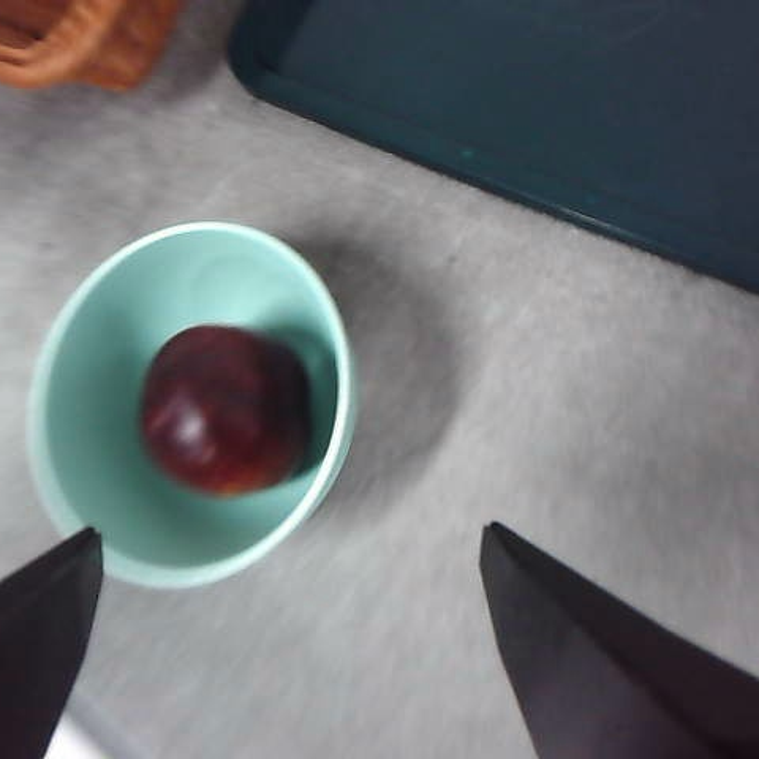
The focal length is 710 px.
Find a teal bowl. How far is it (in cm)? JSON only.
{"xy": [209, 272], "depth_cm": 26.7}
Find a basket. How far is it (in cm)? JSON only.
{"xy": [83, 46], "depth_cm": 28.2}
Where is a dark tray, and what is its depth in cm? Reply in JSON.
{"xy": [628, 119], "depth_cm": 24.9}
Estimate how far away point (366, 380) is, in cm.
27.2
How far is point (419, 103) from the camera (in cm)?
28.2
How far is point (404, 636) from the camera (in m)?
0.248
